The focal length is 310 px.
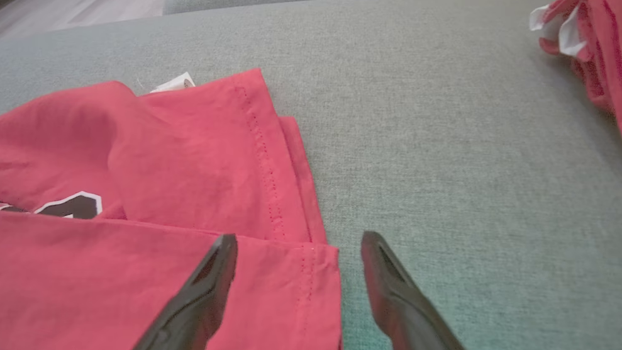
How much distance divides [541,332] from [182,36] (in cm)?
33.9

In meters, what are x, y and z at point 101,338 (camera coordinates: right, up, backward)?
(-0.083, -0.064, -0.109)

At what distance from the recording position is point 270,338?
0.109 metres

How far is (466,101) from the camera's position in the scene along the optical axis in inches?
8.02

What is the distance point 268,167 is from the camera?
0.163 m

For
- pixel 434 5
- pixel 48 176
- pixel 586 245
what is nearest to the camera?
pixel 586 245

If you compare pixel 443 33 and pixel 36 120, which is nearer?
pixel 36 120

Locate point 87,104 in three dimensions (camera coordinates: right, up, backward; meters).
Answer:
(-0.129, 0.041, -0.175)

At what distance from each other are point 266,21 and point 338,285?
0.889ft

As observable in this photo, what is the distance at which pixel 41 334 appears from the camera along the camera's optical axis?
0.358 feet

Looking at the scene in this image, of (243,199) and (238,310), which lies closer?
(238,310)

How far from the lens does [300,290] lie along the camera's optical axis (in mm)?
122

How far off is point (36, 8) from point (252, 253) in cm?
248.5

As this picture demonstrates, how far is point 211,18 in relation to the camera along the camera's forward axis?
0.334 meters

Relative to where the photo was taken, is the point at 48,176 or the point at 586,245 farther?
the point at 48,176

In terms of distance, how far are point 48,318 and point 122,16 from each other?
180.0 centimetres

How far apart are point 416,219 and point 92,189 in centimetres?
17.8

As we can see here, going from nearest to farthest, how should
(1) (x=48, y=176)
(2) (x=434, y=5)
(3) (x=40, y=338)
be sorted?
(3) (x=40, y=338), (1) (x=48, y=176), (2) (x=434, y=5)

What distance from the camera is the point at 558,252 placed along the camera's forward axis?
13.6cm

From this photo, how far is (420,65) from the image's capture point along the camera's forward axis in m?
0.234

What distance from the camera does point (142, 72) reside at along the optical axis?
254mm

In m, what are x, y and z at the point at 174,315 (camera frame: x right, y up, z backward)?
(-0.033, -0.033, -0.069)

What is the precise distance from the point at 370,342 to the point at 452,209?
0.075 m
